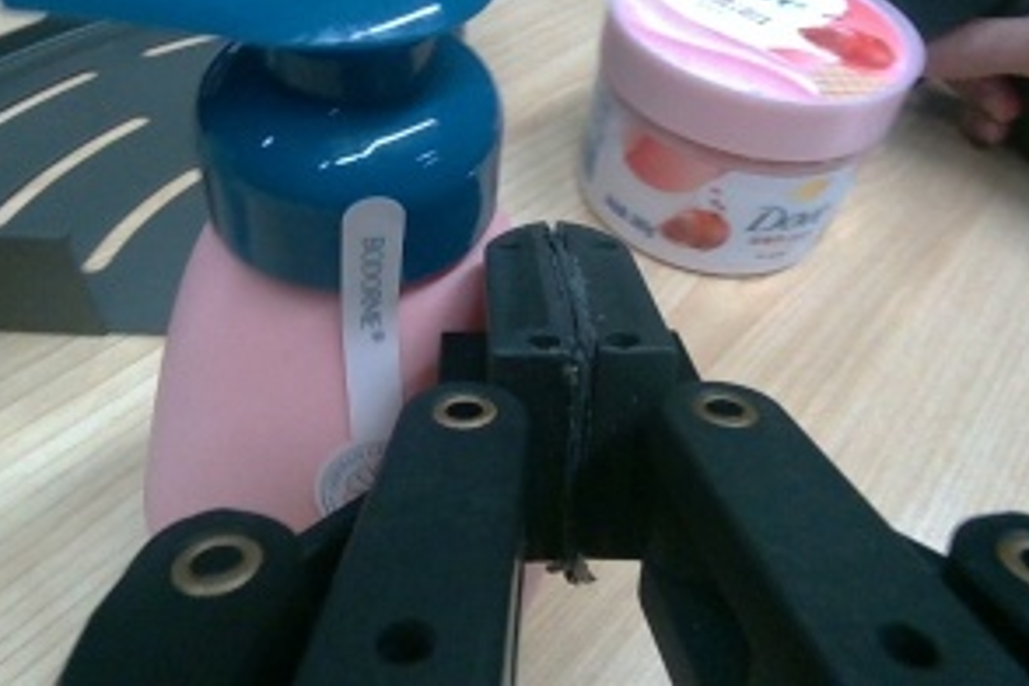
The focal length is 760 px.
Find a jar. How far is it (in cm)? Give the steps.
Pixel: (761, 61)
Endpoints: (599, 85), (877, 141)
Size in pixels = √((877 - 599)² + (141 - 85)²) = 284 px
True size ≈ 8.3 cm
Distance = focal length × true size / size in pixels = 760 × 8.3 / 284 = 22.2 cm
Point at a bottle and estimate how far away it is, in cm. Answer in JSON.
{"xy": [295, 250], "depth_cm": 8.7}
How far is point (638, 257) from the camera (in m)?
0.261
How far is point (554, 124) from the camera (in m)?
0.307
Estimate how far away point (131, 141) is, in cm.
27.9
